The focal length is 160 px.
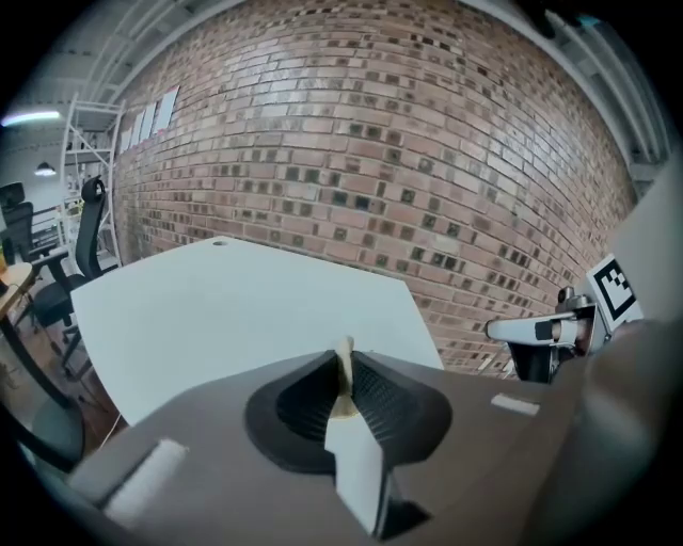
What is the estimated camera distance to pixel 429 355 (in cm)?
25.2

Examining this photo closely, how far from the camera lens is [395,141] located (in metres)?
0.427

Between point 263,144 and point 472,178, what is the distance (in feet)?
2.528

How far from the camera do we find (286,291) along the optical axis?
35.7cm

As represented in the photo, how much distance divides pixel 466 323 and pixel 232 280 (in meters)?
0.905

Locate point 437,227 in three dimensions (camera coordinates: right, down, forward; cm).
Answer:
(33.3, -15.7, 50.5)

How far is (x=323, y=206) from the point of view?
53.6cm

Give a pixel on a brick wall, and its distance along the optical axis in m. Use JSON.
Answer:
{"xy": [427, 159], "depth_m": 0.431}

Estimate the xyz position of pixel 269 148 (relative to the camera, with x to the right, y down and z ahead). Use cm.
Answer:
(-26.9, -46.2, 48.2)

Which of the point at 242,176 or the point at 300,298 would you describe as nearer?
the point at 300,298

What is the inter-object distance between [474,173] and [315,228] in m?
0.610

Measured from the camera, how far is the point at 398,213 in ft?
1.674

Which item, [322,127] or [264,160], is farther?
[264,160]

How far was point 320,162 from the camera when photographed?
48.4cm

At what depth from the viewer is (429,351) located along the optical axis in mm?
261

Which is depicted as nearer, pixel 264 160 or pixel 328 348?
pixel 328 348

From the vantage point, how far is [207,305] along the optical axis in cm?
24.8

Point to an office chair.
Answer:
(81,246)

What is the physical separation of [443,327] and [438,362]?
1.637 feet
